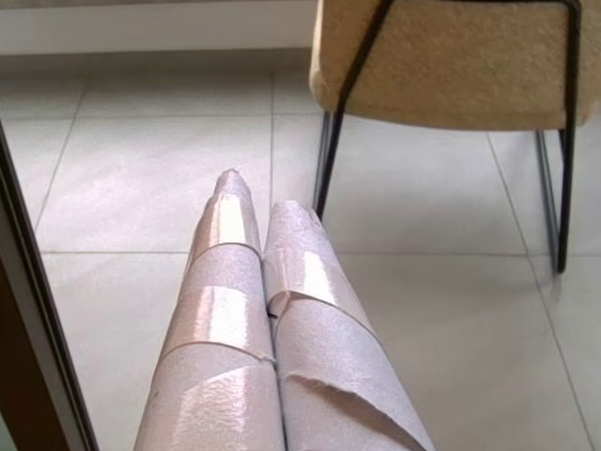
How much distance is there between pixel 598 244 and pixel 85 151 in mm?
1327

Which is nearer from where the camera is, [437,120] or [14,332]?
[14,332]

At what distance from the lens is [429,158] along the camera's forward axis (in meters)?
2.049

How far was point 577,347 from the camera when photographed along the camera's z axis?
158.7 centimetres

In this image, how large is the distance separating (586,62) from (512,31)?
15.9 cm

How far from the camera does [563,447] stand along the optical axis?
1399 mm

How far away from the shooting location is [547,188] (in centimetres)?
193.8

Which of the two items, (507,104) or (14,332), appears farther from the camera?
(507,104)

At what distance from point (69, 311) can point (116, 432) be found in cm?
34.7

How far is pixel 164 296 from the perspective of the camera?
1.629 m

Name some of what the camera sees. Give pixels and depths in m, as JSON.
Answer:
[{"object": "chair", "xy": [480, 10], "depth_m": 1.347}]

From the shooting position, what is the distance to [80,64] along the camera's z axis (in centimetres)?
235.0

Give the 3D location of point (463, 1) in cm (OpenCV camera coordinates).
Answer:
(26.7, -37.3, 133.3)

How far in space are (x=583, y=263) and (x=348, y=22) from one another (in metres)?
0.806

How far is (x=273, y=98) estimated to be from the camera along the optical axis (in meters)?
2.237

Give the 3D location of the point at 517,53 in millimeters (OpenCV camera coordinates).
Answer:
(377, -299, 1408)

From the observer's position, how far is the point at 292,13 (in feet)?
7.538

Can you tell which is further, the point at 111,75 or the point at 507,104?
the point at 111,75
